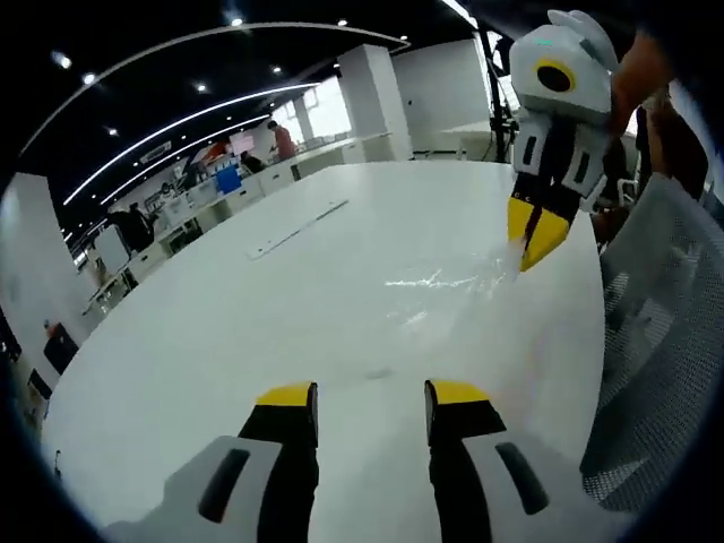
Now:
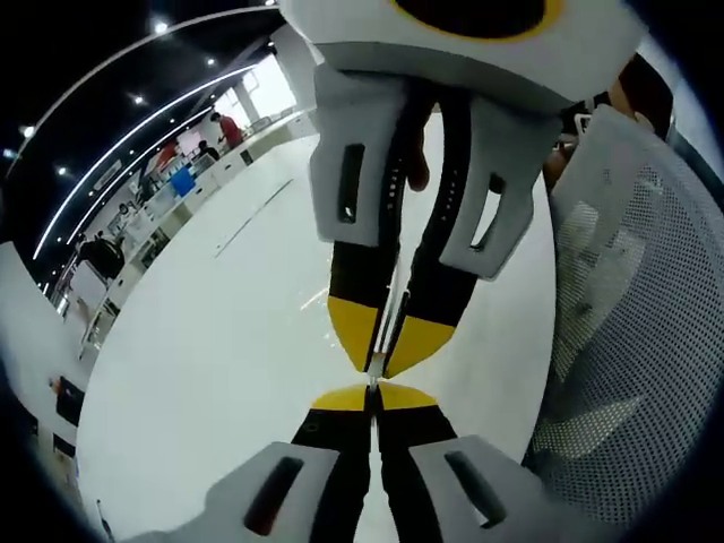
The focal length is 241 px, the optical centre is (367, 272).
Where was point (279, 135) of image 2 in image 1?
[332, 157]
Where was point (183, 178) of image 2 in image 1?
[229, 176]
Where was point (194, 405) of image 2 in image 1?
[199, 404]
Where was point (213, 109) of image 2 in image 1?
[270, 117]
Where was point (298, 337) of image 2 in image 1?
[342, 362]
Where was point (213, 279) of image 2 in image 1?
[249, 281]
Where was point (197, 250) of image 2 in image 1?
[235, 248]
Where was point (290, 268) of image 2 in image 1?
[340, 288]
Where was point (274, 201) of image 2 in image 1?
[326, 219]
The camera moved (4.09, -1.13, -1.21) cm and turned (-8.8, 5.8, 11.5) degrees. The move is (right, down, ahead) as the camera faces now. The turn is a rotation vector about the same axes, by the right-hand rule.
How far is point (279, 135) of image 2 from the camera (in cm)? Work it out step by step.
Match in image 1: (332, 157)
Lens distortion: too large to triangulate
Depth by eye ~ 259.5 cm
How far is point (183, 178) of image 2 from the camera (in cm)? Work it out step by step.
Match in image 1: (229, 176)
Lens distortion: too large to triangulate
Depth by eye ~ 166.9 cm
